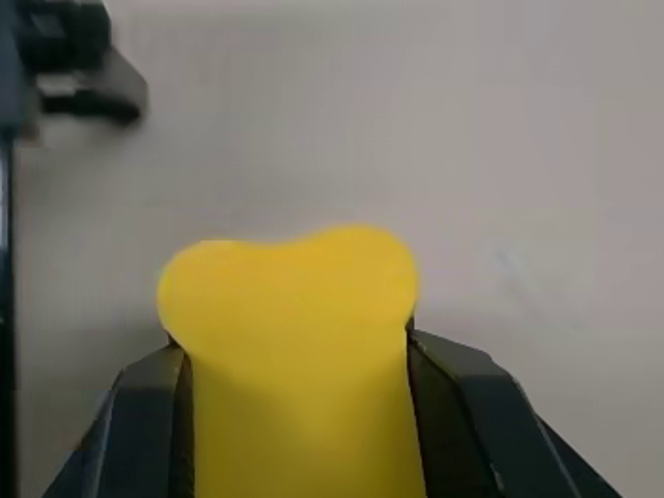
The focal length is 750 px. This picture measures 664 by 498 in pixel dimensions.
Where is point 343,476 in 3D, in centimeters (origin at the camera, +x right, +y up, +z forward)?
(0.1, -2.6, 8.7)

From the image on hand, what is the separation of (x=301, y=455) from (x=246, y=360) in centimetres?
1.4

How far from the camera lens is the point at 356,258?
10.2 centimetres

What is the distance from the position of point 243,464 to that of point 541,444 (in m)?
0.034

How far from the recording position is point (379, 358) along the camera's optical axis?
0.095 metres

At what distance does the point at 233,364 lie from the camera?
93mm

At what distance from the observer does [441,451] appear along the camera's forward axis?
0.267 ft

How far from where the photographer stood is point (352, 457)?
88mm

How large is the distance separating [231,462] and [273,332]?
18 millimetres

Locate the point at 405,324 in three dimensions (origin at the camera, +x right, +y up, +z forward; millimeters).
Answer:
(9, -10, 98)

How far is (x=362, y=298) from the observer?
9.9 cm

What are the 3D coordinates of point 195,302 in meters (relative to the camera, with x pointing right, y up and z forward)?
(-0.018, -0.007, 0.098)

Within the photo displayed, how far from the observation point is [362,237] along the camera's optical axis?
0.104 meters

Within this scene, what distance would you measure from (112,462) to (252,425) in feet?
0.085

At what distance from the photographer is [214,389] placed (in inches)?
3.60

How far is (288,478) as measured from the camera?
86mm
